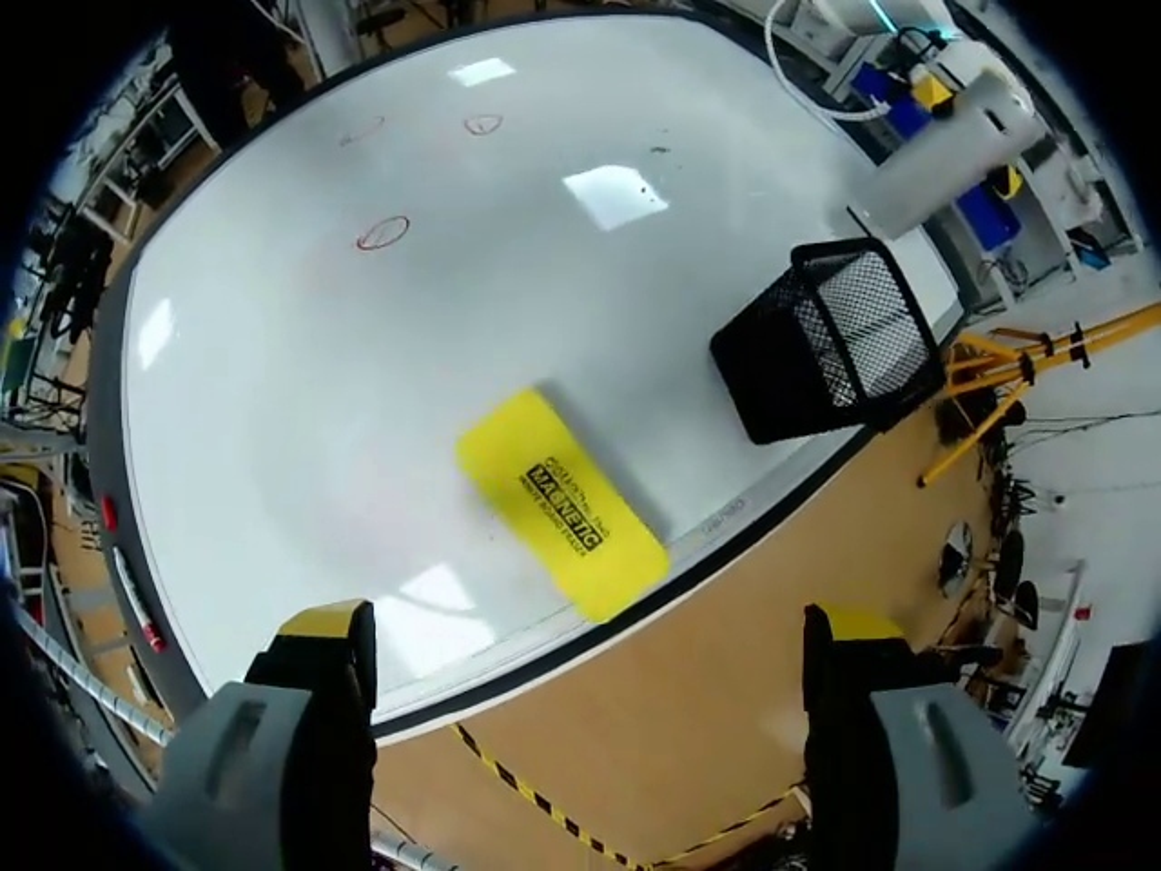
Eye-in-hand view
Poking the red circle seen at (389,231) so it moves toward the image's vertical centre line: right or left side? Left
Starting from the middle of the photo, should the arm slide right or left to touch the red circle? Left
